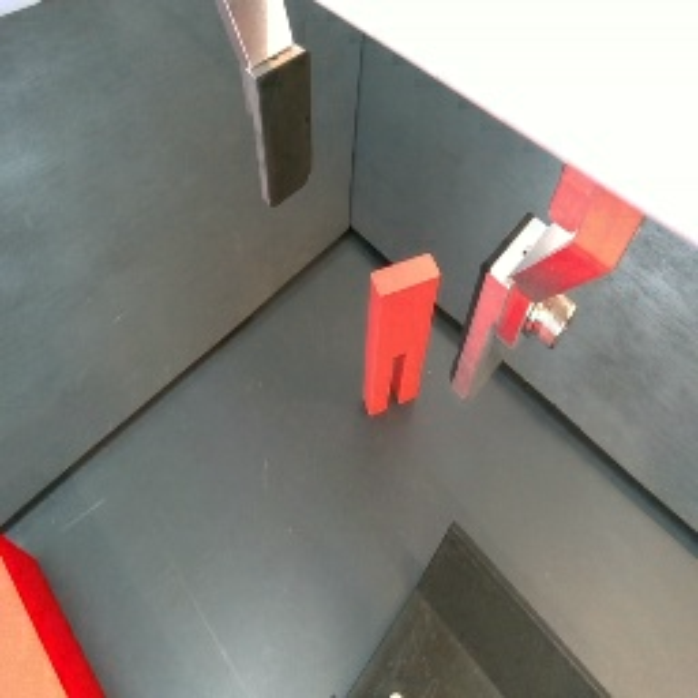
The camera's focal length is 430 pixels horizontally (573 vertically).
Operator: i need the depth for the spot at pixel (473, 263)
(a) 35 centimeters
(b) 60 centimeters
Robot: (a) 35 centimeters
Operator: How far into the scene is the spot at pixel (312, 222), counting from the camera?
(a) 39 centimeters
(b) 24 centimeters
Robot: (a) 39 centimeters
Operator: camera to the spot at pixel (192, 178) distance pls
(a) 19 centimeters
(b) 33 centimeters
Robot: (b) 33 centimeters
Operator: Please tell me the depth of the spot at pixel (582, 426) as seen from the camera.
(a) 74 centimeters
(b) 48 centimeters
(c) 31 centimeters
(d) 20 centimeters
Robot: (c) 31 centimeters
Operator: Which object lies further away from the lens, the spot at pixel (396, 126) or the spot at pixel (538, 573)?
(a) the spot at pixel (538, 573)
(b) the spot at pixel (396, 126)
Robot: (b) the spot at pixel (396, 126)
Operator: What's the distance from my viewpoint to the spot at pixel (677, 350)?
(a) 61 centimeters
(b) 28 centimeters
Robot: (b) 28 centimeters
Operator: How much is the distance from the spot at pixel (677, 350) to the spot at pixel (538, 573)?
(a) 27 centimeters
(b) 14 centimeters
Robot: (b) 14 centimeters
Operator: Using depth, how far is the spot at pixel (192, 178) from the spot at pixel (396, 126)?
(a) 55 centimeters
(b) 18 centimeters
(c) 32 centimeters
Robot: (b) 18 centimeters
